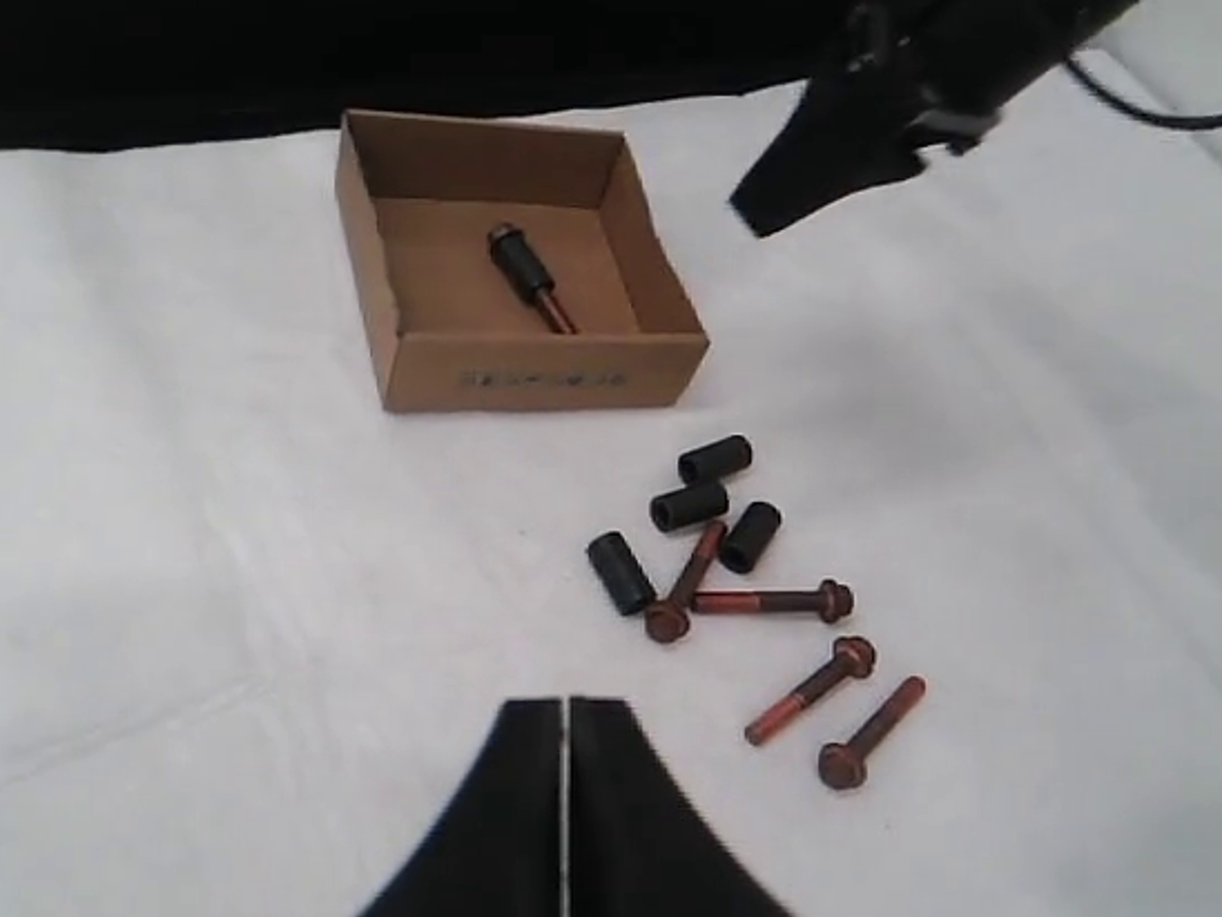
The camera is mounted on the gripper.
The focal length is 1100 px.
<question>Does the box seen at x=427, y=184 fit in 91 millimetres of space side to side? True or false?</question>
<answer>False</answer>
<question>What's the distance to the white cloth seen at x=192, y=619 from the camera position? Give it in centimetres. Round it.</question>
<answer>41 centimetres</answer>
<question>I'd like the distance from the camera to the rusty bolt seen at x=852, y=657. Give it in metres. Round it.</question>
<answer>0.47 metres</answer>
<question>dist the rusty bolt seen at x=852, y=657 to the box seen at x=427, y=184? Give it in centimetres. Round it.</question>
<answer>31 centimetres</answer>
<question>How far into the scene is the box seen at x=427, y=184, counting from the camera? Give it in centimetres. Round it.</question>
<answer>57 centimetres</answer>
